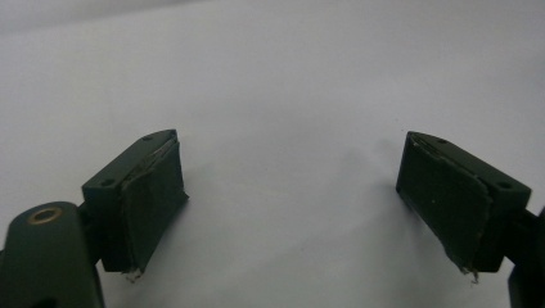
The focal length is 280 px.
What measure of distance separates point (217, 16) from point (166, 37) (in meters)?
0.03

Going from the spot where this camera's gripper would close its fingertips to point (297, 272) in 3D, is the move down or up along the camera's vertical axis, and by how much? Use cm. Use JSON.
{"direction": "down", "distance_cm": 3.2}

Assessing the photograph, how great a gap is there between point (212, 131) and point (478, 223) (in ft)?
0.30

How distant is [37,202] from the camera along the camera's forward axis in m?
0.10

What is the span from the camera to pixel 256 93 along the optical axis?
127mm

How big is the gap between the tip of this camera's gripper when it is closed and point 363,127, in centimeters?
3.4

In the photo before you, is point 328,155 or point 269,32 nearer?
point 328,155

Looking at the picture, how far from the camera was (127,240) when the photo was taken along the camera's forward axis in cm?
6.5

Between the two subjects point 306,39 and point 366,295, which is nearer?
point 366,295

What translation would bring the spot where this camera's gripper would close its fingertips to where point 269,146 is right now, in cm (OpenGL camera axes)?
(-1.1, 0.9, -0.2)

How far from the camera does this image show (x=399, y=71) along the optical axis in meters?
0.14

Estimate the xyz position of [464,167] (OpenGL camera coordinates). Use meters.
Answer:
(0.046, -0.003, -0.066)

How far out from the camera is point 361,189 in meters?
0.11

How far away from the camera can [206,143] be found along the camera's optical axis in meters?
0.11

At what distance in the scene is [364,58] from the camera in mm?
143

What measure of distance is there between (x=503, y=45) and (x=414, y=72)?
0.201 feet

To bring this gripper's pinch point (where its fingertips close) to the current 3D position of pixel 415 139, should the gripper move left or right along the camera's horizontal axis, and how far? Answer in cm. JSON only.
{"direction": "right", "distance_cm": 3.2}

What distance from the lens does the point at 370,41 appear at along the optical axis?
0.497ft

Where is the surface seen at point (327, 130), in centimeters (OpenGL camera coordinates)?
(2.4, 1.0, -11.7)

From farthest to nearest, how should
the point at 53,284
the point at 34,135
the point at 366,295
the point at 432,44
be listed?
1. the point at 432,44
2. the point at 34,135
3. the point at 366,295
4. the point at 53,284

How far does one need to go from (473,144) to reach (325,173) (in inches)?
2.49

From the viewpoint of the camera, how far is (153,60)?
0.457ft

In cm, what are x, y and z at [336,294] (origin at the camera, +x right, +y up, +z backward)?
(2.1, -4.5, -8.7)

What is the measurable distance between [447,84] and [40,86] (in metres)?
0.19

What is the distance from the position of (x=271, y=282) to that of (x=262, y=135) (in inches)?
2.18

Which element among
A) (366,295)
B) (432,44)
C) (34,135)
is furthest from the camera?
(432,44)

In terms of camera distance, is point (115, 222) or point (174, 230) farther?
point (174, 230)
